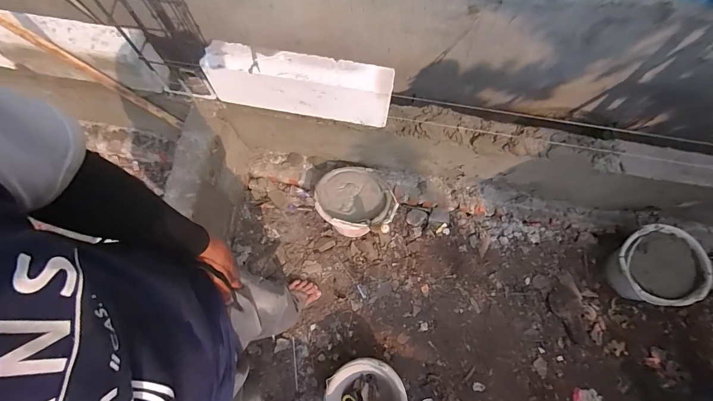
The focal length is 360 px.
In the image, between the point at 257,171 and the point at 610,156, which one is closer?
the point at 610,156

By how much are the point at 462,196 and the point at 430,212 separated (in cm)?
13.7

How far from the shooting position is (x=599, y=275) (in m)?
1.303

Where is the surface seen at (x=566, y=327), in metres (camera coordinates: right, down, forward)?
(0.727, 0.440, 1.237)

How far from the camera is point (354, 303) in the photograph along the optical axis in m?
1.314

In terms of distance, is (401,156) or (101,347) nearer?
(101,347)

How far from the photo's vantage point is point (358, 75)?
1021mm

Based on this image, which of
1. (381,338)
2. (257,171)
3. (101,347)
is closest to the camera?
(101,347)

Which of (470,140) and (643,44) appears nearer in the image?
(470,140)

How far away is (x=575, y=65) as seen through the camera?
1.550 metres

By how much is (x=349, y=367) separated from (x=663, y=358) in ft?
3.392

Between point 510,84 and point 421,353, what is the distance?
1323 mm

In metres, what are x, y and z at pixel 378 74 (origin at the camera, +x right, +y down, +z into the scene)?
(0.063, -0.364, 1.028)

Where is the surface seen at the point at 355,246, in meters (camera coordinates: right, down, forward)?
(-0.006, 0.177, 1.388)

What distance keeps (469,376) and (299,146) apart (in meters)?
1.022

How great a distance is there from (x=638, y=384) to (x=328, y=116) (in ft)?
4.403

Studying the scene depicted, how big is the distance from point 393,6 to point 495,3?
0.400 metres

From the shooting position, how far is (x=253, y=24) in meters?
1.667

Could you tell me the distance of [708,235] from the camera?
1.256m

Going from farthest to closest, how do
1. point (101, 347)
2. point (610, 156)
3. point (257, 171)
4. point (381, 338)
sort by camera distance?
point (257, 171) > point (381, 338) > point (610, 156) > point (101, 347)

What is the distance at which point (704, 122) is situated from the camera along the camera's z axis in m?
1.628

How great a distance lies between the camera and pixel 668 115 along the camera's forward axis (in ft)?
5.397

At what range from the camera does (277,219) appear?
4.692 ft
